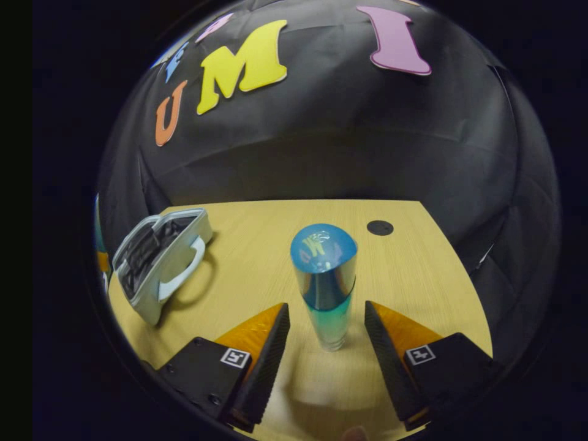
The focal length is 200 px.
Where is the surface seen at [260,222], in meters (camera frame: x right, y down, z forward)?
(-0.085, 0.004, 0.503)

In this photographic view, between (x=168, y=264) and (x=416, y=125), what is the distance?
676 mm

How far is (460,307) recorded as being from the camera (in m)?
0.191

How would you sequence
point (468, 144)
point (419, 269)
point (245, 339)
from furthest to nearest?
point (468, 144), point (419, 269), point (245, 339)

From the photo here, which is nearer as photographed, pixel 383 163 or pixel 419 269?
pixel 419 269

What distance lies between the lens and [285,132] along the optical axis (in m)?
0.516

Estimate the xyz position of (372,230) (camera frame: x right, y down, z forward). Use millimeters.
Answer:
(165, 22, 400)

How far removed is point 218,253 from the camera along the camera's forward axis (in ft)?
1.338

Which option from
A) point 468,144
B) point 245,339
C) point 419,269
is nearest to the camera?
point 245,339

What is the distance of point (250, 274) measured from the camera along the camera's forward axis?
33.7cm

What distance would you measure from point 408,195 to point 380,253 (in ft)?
1.008

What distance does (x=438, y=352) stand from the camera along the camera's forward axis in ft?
0.177

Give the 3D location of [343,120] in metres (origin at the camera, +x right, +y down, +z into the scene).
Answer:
(0.118, -0.302, 0.462)

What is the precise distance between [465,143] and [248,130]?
2.125 feet

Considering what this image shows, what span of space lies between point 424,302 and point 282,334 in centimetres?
22.6

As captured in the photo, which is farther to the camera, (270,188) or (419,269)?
(270,188)

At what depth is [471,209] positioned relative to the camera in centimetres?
48.2

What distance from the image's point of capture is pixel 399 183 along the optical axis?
51.5 cm

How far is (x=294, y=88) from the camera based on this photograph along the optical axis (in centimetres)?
43.9

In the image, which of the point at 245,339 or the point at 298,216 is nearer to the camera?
the point at 245,339

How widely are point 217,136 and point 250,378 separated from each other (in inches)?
26.97

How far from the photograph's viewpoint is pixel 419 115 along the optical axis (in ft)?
1.304

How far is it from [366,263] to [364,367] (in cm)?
19.9
